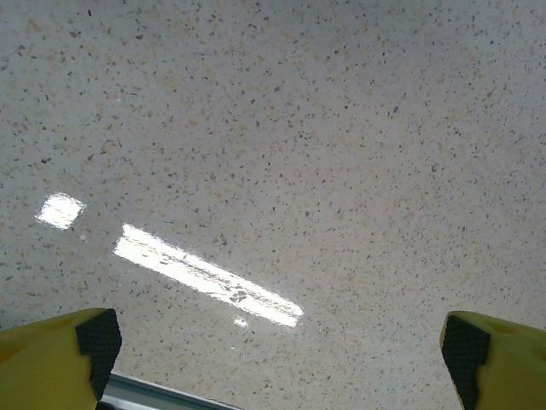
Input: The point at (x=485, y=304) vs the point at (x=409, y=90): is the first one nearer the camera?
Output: No.
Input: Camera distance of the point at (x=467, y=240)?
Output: About 12.1 inches.
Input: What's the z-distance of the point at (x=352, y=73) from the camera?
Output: About 9.3 inches.
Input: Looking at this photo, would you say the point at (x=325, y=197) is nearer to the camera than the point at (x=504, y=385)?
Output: No.
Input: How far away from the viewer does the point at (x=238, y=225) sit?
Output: About 10.0 inches.
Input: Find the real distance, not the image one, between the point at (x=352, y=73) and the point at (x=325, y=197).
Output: About 3.7 inches.
